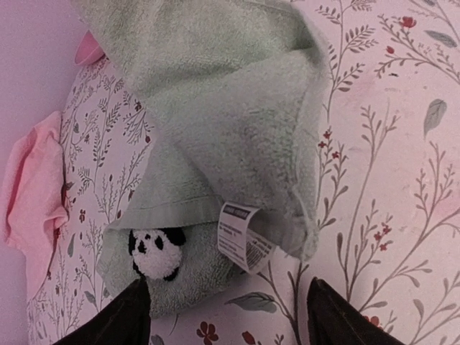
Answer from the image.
For the fingertips to be even with the green towel located at [237, 125], the arm must advance 3 centimetres.
To center the green towel located at [237, 125] on the tool axis, the gripper moves 0 centimetres right and 6 centimetres up.
Moving straight along its axis, the tool tip reaches the level of the white tag located at [245, 247] after 1 centimetre.
Lining up the fingers on the white tag located at [245, 247] means moving them 1 centimetre right and 2 centimetres up.
